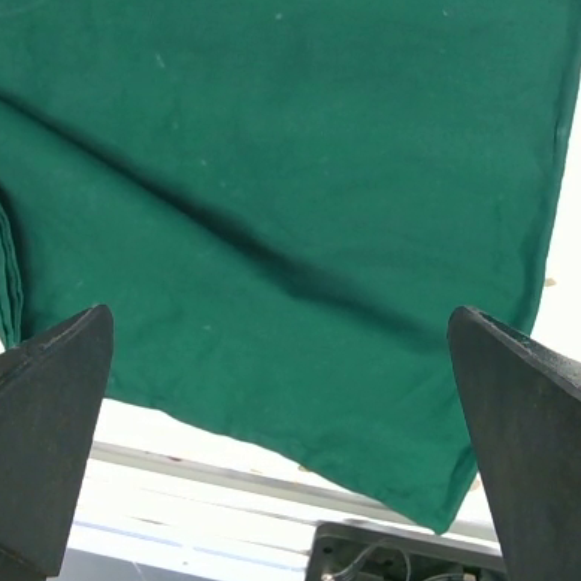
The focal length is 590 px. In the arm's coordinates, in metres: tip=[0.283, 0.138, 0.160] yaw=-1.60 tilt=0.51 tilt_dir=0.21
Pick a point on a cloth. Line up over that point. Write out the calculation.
Cloth: pixel (259, 115)
Going straight down, the gripper lands at: (322, 174)
Offset right in the picture ~ -0.030 m
Offset up in the picture ~ 0.028 m
Picture right, in the arm's axes = (cos(yaw), sin(yaw)) = (cos(-1.60), sin(-1.60)) = (-0.029, -1.000)
Picture up, in the arm's axes = (-sin(yaw), cos(yaw)) = (1.000, -0.029)
Move = offset right * picture right + offset up * picture up = -0.030 * (-0.029, -1.000) + 0.028 * (1.000, -0.029) = (0.029, 0.029) m
New position = tip + move = (0.283, 0.138) + (0.029, 0.029) = (0.312, 0.167) m
Distance to move = sqrt(0.029**2 + 0.029**2) = 0.041 m
Already lined up (within 0.02 m)? 0.041 >= 0.02, so no
